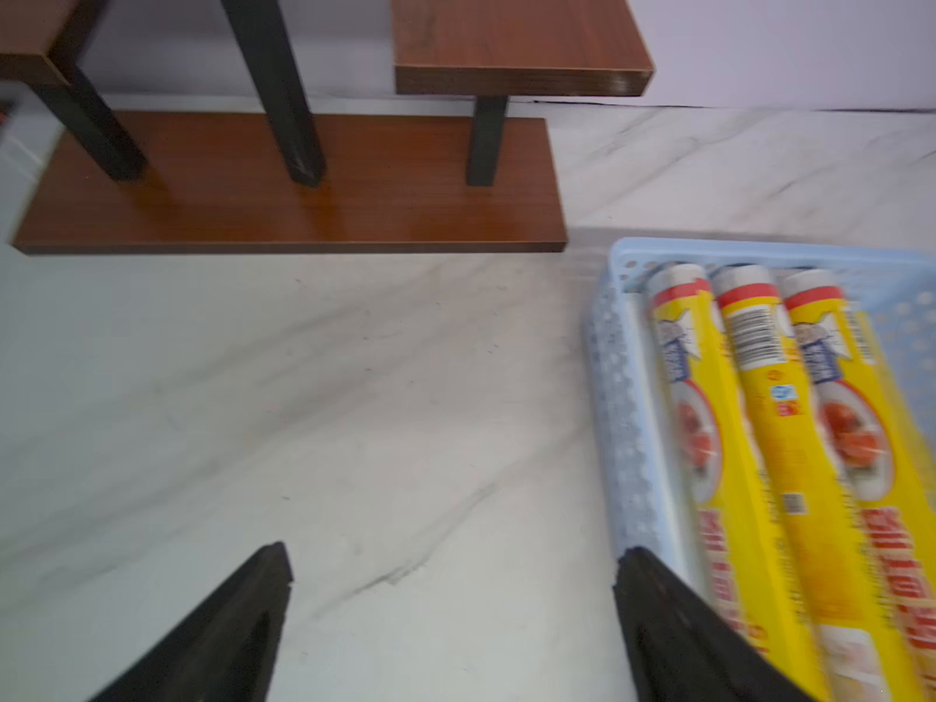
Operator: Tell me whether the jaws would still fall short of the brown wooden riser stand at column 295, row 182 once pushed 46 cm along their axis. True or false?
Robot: false
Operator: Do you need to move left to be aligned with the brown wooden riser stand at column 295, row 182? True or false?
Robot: true
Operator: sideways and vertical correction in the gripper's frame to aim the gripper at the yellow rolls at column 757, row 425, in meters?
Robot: right by 0.199, then down by 0.075
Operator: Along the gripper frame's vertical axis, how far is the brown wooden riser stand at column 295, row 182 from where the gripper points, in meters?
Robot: up by 0.049
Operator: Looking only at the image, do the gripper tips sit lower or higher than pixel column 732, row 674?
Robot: higher
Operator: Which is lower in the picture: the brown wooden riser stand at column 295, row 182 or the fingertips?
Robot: the fingertips
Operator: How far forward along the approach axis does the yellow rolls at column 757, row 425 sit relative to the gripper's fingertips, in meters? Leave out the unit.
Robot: 0.150
